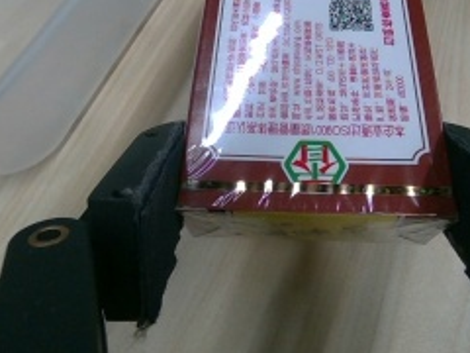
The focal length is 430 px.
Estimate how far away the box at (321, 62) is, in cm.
10.0
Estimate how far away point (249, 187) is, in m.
0.086
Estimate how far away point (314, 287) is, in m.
0.139
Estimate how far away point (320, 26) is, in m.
0.103
